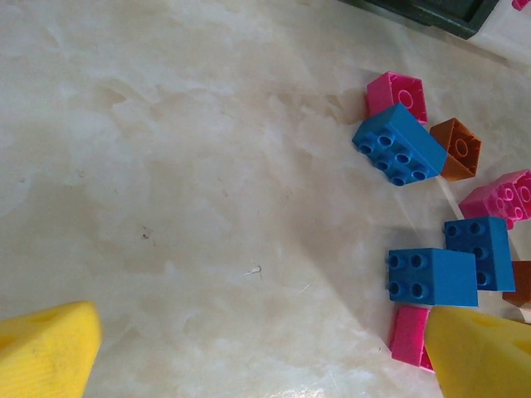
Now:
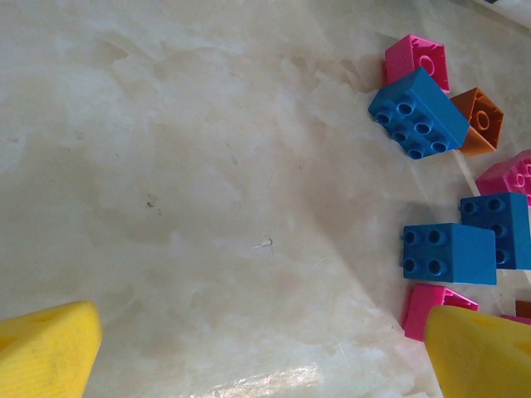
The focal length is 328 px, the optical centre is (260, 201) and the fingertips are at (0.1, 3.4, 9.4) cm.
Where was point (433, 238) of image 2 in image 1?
[415, 262]
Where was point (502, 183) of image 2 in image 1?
[483, 207]
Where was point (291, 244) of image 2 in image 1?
[279, 270]
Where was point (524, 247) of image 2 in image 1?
[505, 269]
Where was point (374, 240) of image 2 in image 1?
[360, 265]
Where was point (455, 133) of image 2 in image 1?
[433, 162]
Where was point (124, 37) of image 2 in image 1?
[122, 83]
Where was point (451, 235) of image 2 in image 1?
[432, 260]
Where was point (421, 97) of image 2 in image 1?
[400, 130]
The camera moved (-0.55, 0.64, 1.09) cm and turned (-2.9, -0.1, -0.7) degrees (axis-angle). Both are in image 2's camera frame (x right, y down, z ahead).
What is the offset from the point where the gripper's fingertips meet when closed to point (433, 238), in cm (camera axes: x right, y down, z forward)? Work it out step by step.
In image 1: (415, 262)
Lens distortion: small, but the shift is too small to rely on once the turn is undone
Depth by eye ~ 17.9 cm
Right of the camera ~ 9.6 cm
Down from the camera ~ 2.0 cm
Offset = (right, down, depth) - fingertips = (9.6, 2.0, 17.9) - (0.1, 3.4, 9.4) = (9.5, -1.4, 8.5) cm
Would the fingertips close on that exact spot? no
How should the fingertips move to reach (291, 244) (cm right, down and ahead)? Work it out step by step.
In image 1: (279, 270)
Lens distortion: small
Without the rotation = (279, 270) rotated by (2.9, 0.1, 0.7) degrees = (279, 253)
Parallax in x = 279 - 291 = -12 px
Pixels from centre = 279 - 260 = 19 px
Depth = (focal length * move right - pixels from centre * move ahead) / parallax = (328 * (-0.55) - 19 * 1.09) / (-12) = (-180.4 - 20.71) / (-12) = -201.11 / (-12) = 16.8 cm
Right of the camera = (x - centre x) * depth / focal length = (291 - 260) * 16.8 / 328 = 1.6 cm
Down from the camera = (y - centre y) * depth / focal length = (244 - 201) * 16.8 / 328 = 2.2 cm
Offset = (right, down, depth) - fingertips = (1.6, 2.2, 16.8) - (0.1, 3.4, 9.4) = (1.5, -1.2, 7.4) cm
Would the fingertips close on that exact spot? no
